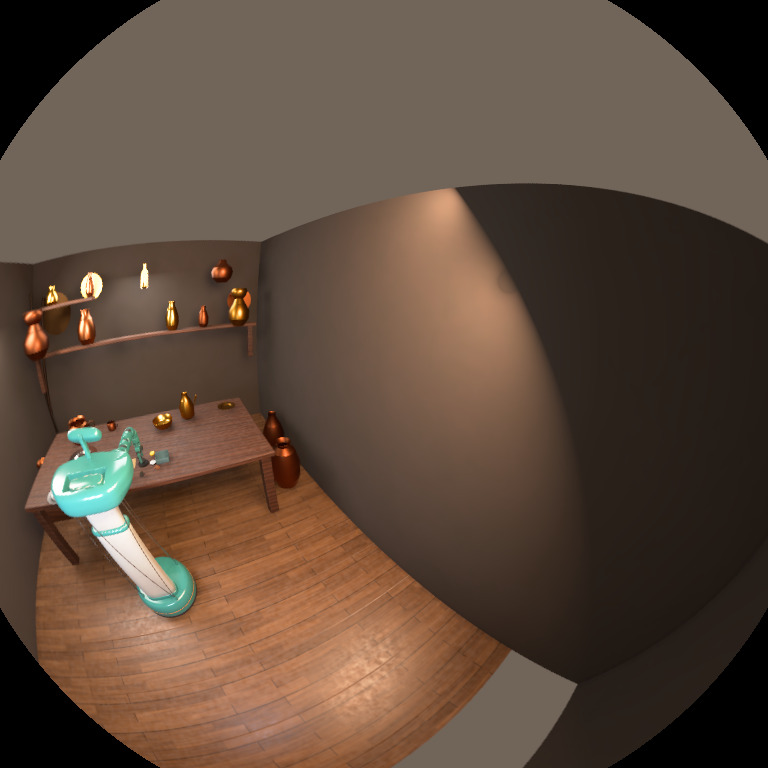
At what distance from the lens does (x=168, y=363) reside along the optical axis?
3000 mm

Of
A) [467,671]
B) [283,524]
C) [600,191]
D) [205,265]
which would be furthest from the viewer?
[205,265]

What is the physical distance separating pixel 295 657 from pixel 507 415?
213.3cm

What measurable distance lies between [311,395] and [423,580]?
204.4 cm

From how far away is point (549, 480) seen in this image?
3.392 ft

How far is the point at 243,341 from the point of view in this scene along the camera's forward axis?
3.750 meters

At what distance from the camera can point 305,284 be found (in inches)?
95.43

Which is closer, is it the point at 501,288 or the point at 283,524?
the point at 501,288

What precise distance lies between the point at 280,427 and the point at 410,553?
2383 millimetres

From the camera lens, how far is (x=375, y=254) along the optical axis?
5.422 ft

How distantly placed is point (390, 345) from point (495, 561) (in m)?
1.529

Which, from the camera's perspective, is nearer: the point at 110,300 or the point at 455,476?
the point at 455,476

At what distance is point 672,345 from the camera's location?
0.567 meters

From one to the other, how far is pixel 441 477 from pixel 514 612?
115.5 centimetres

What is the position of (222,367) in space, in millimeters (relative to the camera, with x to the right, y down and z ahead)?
(-2505, -256, 3636)

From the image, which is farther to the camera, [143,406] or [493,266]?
[143,406]

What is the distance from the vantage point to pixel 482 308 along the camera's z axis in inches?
46.61

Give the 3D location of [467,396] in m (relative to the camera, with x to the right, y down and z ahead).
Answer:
(0.429, 0.064, 1.330)

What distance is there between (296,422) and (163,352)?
2293 mm

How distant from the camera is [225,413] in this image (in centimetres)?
260.3

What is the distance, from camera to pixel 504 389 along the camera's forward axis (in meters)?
1.169

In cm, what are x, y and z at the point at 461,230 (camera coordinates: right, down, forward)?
(39.4, -78.0, 116.9)

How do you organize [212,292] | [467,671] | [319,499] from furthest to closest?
[212,292] > [319,499] > [467,671]
